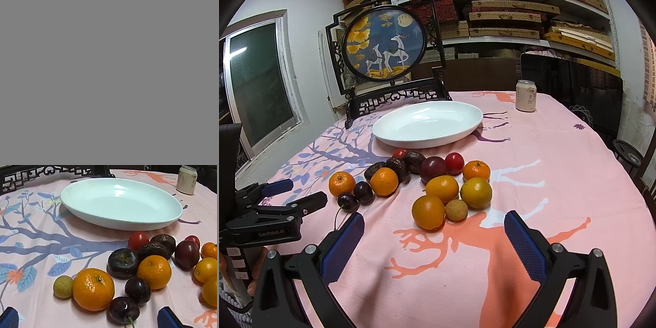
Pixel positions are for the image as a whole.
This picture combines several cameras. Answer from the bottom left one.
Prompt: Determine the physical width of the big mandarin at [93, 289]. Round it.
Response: approximately 4 centimetres

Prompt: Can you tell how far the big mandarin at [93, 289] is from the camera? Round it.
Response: approximately 16 centimetres

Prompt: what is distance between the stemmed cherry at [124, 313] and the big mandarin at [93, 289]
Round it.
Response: approximately 4 centimetres

